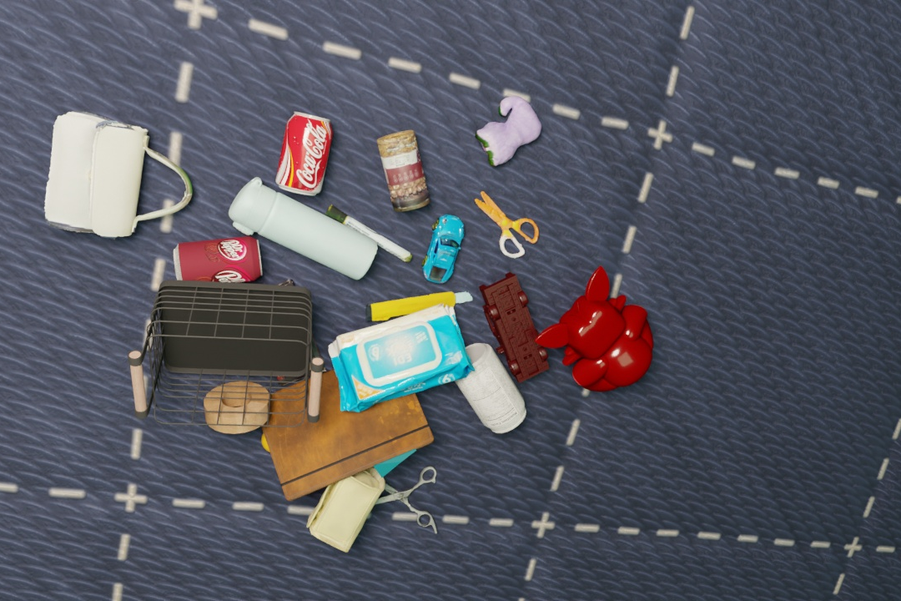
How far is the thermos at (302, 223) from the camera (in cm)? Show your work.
Edges: (235, 197), (369, 269)
Real size across the view ≈ 21.6 cm
Size in pixels = √((369 - 235)² + (269 - 197)²) = 152 px
Focal length ≈ 770 px
Depth = focal length × real size / size in pixels = 770 × 21.6 / 152 = 109.4 cm
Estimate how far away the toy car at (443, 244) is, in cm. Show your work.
Edges: (453, 215), (434, 283)
Real size across the view ≈ 10.7 cm
Size in pixels = √((453 - 434)² + (283 - 215)²) = 71 px
Depth = focal length × real size / size in pixels = 770 × 10.7 / 71 = 116.0 cm
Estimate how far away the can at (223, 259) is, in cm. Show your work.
Edges: (174, 266), (261, 257)
Real size across the view ≈ 12.2 cm
Size in pixels = √((261 - 174)² + (266 - 257)²) = 87 px
Depth = focal length × real size / size in pixels = 770 × 12.2 / 87 = 108.0 cm
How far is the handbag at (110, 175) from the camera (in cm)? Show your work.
Edges: (45, 186), (192, 186)
Real size across the view ≈ 19.2 cm
Size in pixels = 192 - 45 = 147 px
Depth = focal length × real size / size in pixels = 770 × 19.2 / 147 = 100.6 cm
